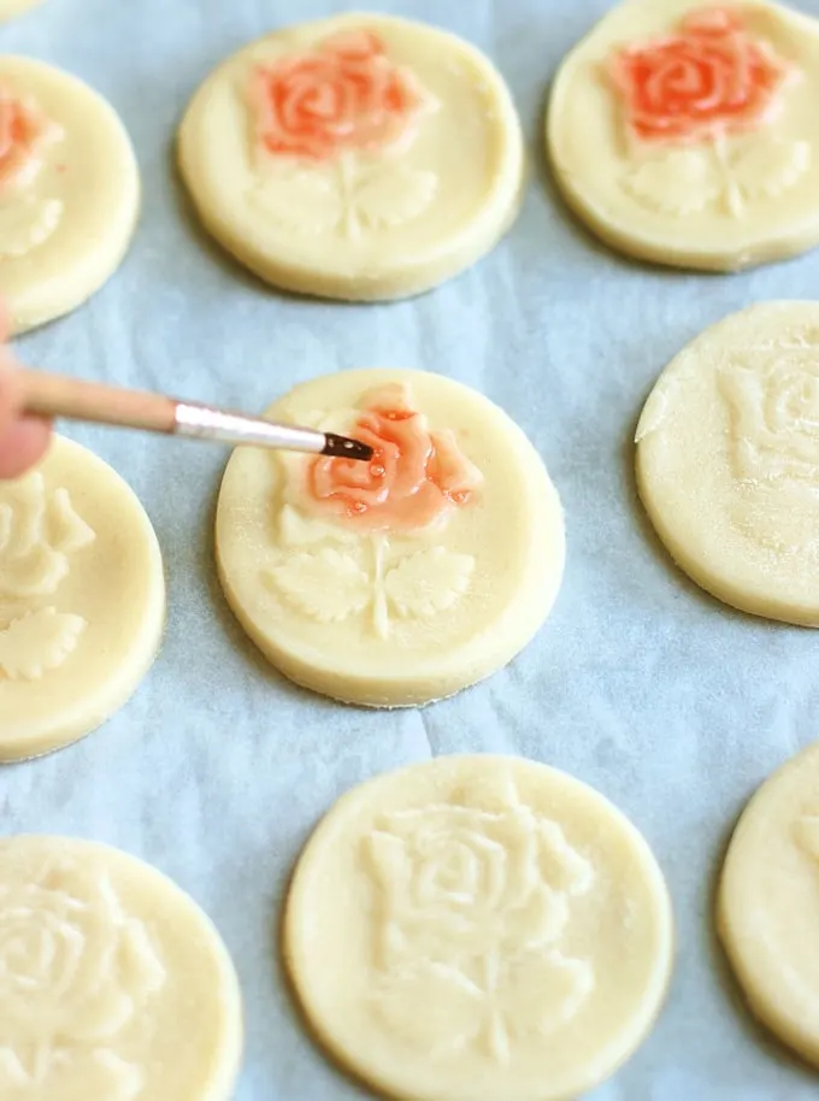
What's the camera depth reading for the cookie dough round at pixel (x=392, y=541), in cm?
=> 37.3
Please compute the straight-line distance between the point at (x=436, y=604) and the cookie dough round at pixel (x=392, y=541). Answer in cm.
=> 1.5
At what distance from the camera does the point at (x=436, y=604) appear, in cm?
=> 36.7
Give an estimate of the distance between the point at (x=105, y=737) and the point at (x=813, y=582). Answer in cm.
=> 13.0
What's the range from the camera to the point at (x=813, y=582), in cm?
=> 37.1
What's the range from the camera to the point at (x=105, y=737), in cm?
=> 36.8
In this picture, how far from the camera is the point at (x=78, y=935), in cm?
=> 34.3
